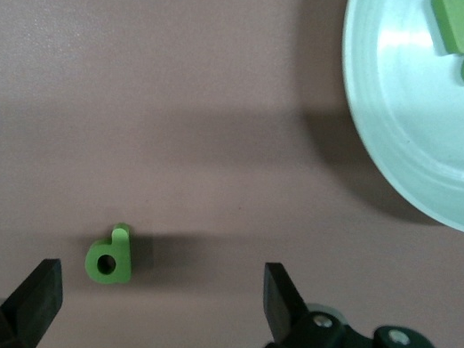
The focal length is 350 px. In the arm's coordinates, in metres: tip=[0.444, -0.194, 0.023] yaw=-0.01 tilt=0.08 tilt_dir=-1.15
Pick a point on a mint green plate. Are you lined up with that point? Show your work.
Mint green plate: pixel (396, 109)
Where the gripper would land: (164, 249)
Error right in the picture ≈ 0.121 m
Error up in the picture ≈ 0.077 m
Picture right, in the arm's axes = (cos(yaw), sin(yaw)) = (cos(-0.01), sin(-0.01)) = (1.000, -0.010)
Picture up, in the arm's axes = (-sin(yaw), cos(yaw)) = (0.010, 1.000)
Move = error right × picture right + error up × picture up = 0.121 × (1.000, -0.010) + 0.077 × (0.010, 1.000) = (0.122, 0.076) m
New position = tip + move = (0.444, -0.194) + (0.122, 0.076) = (0.566, -0.118) m
Distance to move = √(0.122² + 0.076²) = 0.144 m
Lined up (within 0.02 m)? 0.144 ≥ 0.02, so no
